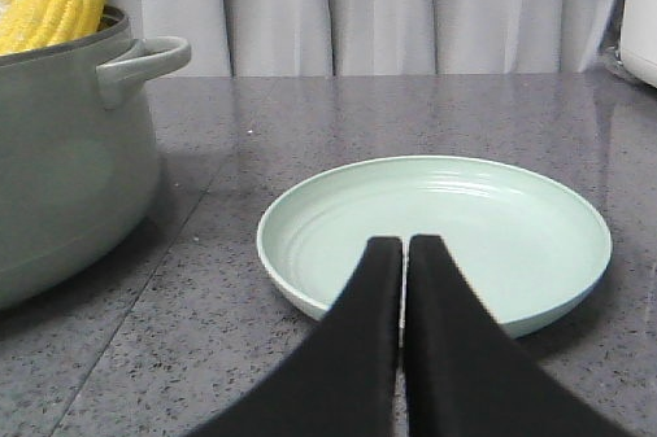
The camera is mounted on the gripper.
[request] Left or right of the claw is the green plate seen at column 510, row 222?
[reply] To grasp the green plate seen at column 510, row 222, the jaws have to slide right.
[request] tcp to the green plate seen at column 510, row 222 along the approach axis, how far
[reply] The remaining forward travel before the fingers are even with the green plate seen at column 510, row 222 is 25.8cm.
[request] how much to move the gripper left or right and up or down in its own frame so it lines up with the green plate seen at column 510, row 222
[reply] The in-plane displacement from the gripper axis to the green plate seen at column 510, row 222 amounts to 6.9cm right and 13.5cm down.
